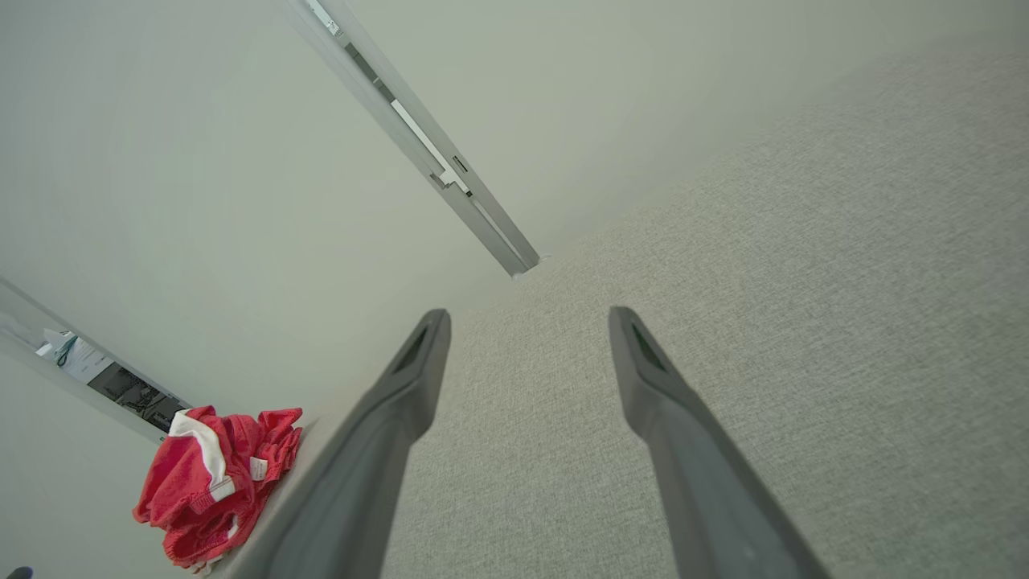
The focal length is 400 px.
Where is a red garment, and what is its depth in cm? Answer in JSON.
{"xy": [223, 459], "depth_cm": 44.3}
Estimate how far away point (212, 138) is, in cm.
70.8
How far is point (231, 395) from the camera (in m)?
1.033
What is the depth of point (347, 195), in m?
0.755
